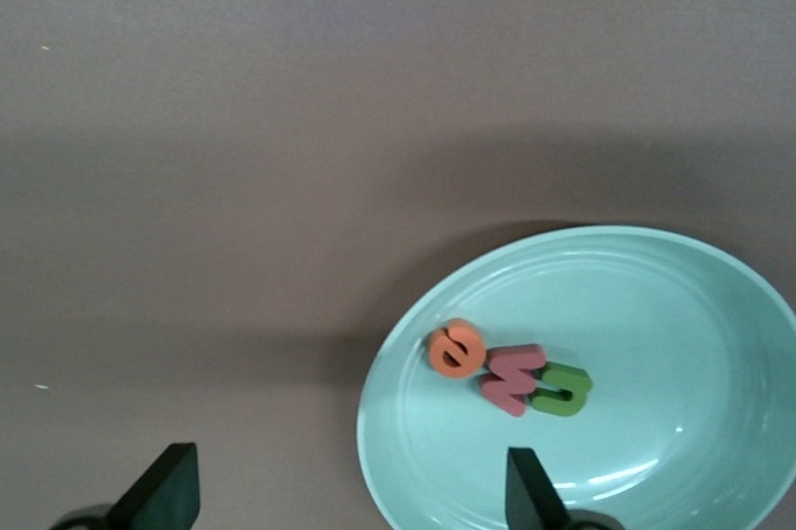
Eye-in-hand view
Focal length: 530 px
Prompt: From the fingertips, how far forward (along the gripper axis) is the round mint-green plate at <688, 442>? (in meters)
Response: 0.086

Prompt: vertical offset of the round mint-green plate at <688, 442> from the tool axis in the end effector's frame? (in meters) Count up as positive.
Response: -0.036

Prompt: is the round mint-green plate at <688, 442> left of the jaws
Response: No.

